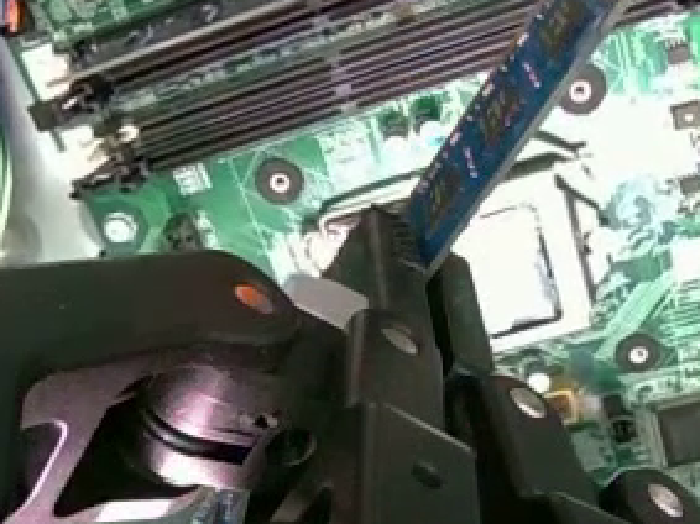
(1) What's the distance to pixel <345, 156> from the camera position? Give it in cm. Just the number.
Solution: 24.4
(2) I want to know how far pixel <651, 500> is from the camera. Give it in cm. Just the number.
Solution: 12.0
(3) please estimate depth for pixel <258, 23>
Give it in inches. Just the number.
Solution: 8.7
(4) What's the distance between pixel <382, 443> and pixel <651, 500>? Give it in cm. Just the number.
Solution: 4.3
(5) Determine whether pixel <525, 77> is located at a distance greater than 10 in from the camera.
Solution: No.
